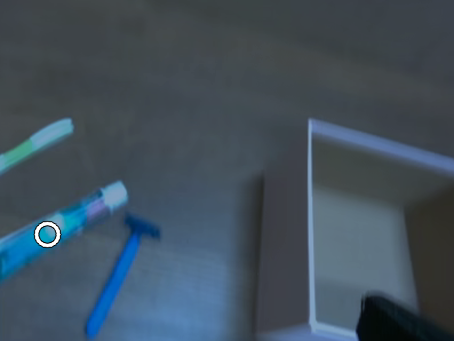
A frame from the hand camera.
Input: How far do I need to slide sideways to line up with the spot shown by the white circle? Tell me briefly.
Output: Probably 12.0 centimetres to the left.
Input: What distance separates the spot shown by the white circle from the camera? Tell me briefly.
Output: About 33.8 centimetres from the camera.
